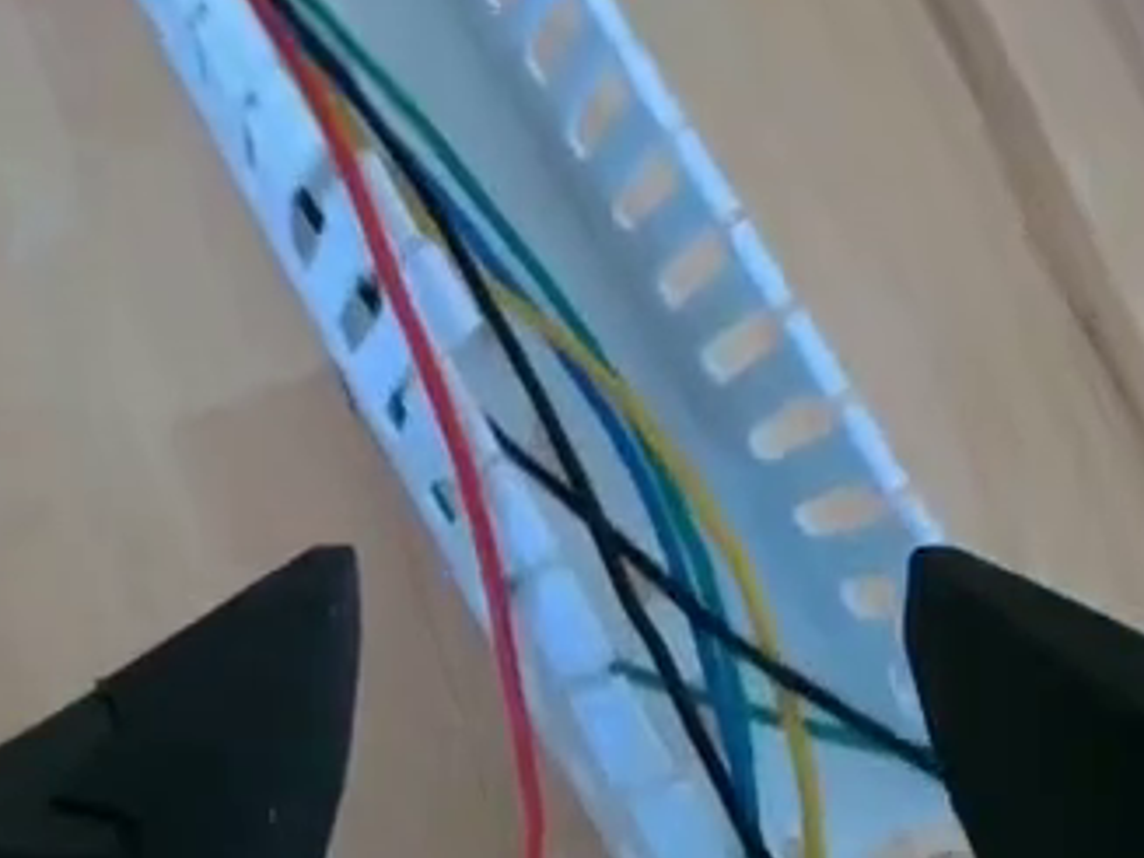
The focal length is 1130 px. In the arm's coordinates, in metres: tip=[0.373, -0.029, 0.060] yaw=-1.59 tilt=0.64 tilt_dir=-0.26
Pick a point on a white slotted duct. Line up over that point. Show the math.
White slotted duct: pixel (596, 243)
Spot straight below the gripper: (577, 632)
Offset right in the image ≈ 0.006 m
Offset up in the image ≈ 0.062 m
Image right, in the arm's axes = (cos(yaw), sin(yaw)) = (cos(-1.59), sin(-1.59)) = (-0.019, -1.000)
Image up, in the arm's axes = (-sin(yaw), cos(yaw)) = (1.000, -0.019)
Move = offset right * image right + offset up * image up = 0.006 * (-0.019, -1.000) + 0.062 * (1.000, -0.019) = (0.062, -0.007) m
Target = tip + move = (0.373, -0.029) + (0.062, -0.007) = (0.435, -0.036) m
Distance to move = sqrt(0.062^2 + (-0.007)^2) = 0.062 m
Lined up before moving (within 0.02 m)? 0.062 >= 0.02, so no
